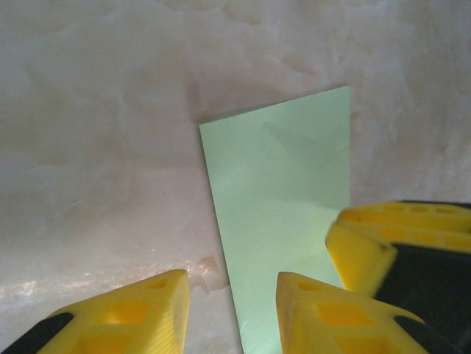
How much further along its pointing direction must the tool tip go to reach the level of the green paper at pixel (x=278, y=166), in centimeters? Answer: About 7.1 cm.
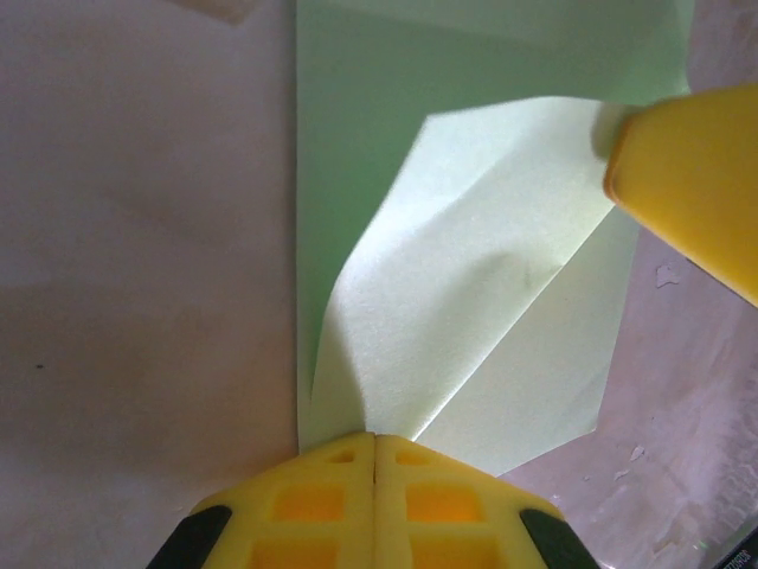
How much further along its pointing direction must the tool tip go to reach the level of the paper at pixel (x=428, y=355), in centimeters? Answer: About 1.0 cm.
